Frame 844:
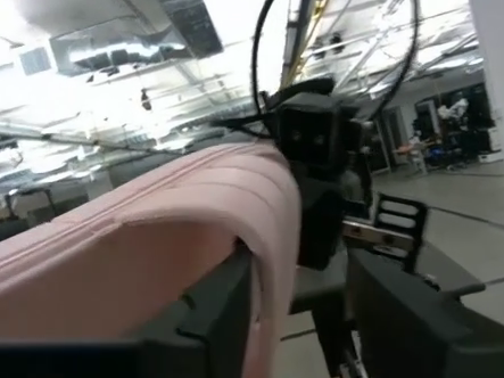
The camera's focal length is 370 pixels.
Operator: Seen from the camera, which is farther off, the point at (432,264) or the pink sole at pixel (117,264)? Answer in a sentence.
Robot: I think the point at (432,264).
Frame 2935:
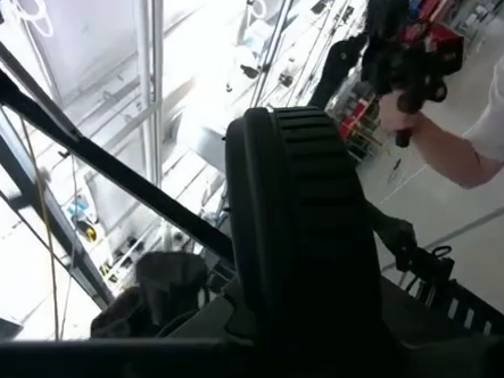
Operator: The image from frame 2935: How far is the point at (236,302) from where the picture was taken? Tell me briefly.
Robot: Somewhere near 7.2 centimeters.
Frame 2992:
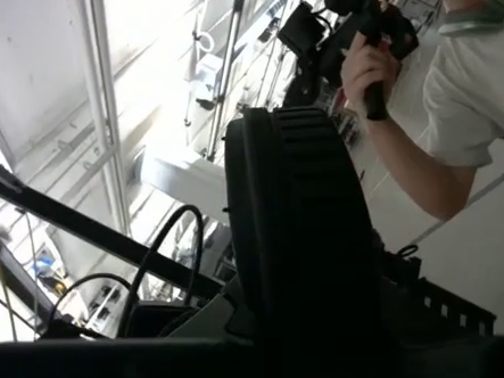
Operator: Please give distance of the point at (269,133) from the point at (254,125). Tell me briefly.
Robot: Looks like 0.5 centimeters.
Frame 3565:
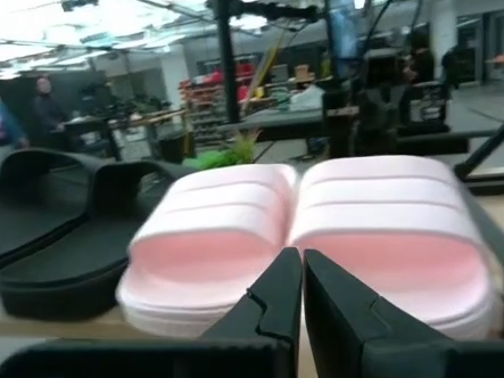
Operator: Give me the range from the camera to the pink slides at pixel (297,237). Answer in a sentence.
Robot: I'd say 19.3 centimeters.
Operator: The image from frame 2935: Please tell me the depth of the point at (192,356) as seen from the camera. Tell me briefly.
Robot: 3.6 centimeters, roughly.
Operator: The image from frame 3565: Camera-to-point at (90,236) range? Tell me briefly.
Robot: About 30.8 centimeters from the camera.
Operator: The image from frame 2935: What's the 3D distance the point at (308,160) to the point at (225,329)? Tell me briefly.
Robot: Somewhere around 4.0 centimeters.
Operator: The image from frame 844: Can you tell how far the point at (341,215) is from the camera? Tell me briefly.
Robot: Approximately 23.5 centimeters.
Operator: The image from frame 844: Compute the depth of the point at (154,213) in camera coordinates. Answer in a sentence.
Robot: The camera is 12.7 centimeters from the point at (154,213).
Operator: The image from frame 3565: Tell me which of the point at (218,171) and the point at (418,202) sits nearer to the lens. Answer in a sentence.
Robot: The nearer one is the point at (418,202).
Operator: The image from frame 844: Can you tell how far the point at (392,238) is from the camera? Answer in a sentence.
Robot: It's roughly 23.4 centimeters from the lens.
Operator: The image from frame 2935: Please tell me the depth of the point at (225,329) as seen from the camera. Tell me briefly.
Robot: Estimated at 6.2 centimeters.
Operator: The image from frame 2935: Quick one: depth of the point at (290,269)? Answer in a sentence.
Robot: The point at (290,269) sits about 7.0 centimeters away.
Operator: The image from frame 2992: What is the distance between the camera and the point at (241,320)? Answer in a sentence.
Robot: The point at (241,320) sits about 6.4 centimeters away.
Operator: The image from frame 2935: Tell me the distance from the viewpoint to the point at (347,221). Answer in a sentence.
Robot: The point at (347,221) sits about 7.4 centimeters away.
